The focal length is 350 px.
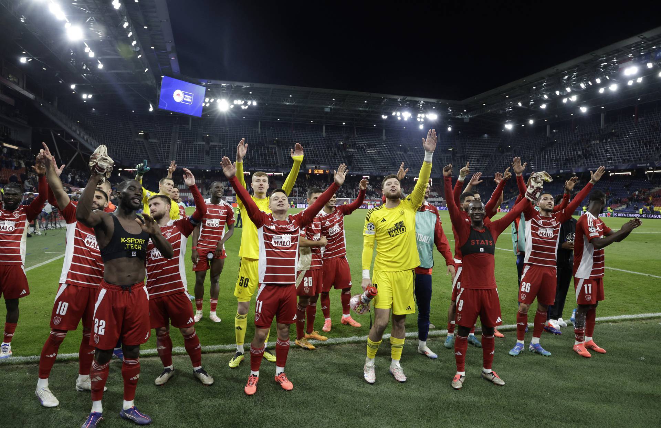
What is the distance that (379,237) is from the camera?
4.62 metres

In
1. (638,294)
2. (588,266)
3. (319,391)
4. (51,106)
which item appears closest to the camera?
(319,391)

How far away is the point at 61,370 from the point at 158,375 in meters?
1.20

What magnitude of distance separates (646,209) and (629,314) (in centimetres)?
4027

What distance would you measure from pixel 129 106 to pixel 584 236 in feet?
175

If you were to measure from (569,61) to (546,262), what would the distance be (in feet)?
131

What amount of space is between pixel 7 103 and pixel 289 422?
38604mm

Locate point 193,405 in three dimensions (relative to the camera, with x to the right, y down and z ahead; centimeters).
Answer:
(-141, 197, 365)

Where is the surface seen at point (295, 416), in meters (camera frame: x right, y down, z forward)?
(-0.35, 1.99, 3.48)

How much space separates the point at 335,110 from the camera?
51.0 meters

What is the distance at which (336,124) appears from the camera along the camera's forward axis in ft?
196

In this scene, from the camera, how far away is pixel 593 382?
4273 millimetres

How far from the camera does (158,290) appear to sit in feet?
13.1

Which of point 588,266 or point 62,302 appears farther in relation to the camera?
point 588,266

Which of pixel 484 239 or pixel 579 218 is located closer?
pixel 484 239

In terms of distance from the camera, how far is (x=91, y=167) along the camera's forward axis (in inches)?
117

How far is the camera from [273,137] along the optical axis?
184 ft

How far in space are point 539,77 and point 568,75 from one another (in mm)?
2646

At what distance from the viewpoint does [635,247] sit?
15.5 meters

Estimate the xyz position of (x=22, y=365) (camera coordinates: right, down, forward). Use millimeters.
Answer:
(-3856, 1903, 4434)

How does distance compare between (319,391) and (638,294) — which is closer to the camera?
(319,391)

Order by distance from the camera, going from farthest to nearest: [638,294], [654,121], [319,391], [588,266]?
[654,121], [638,294], [588,266], [319,391]

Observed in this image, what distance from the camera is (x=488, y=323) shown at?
4.22m
